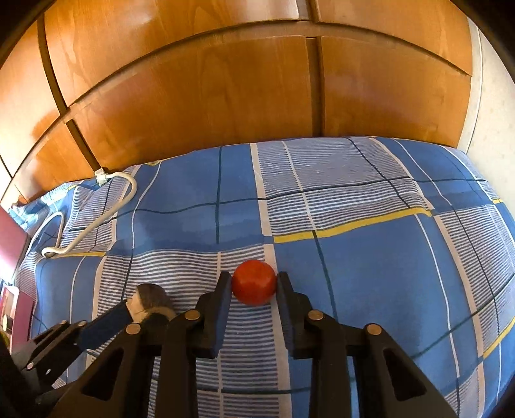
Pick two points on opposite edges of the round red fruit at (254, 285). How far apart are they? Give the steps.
Real size ≈ 2.8 cm
Edge pixels: (254, 259), (254, 306)
Size in pixels = 306 - 259 = 47 px
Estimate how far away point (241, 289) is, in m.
0.11
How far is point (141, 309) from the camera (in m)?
0.10
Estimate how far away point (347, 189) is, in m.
0.17
